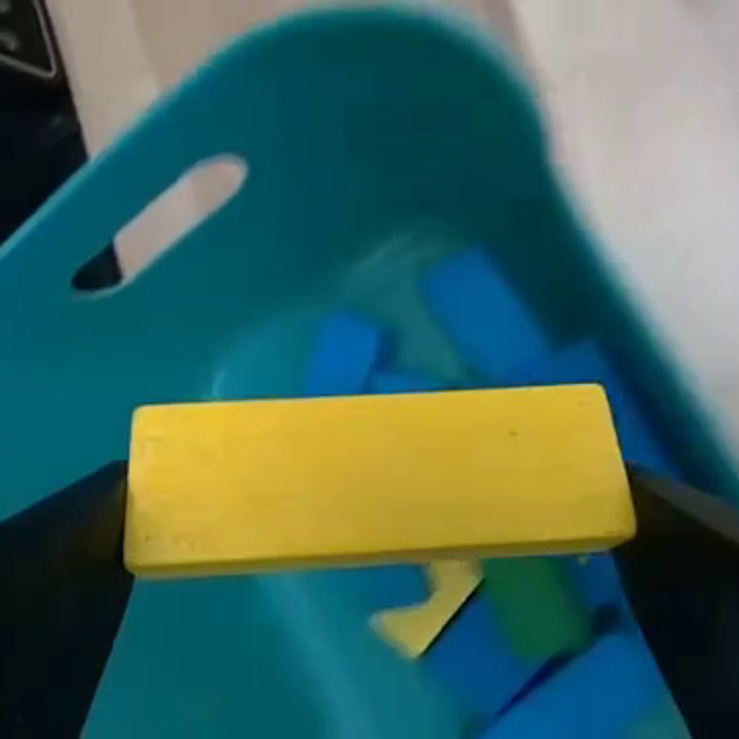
To drag a selection box from the center of the yellow bar at (471, 473) to the center of the green block at (540, 608) in top-origin pixel coordinates, would the y displacement be positive or negative?
A) negative
B) positive
B)
If the photo were flipped vertically, which side would the green block at (540, 608) be on, right or left?
A) right
B) left
A)
If the green block at (540, 608) were perfectly sharp in this shot, would any blur on the yellow bar at (471, 473) come from it being in front of the focus or behind the focus?
A) in front of the focus
B) behind the focus
A)
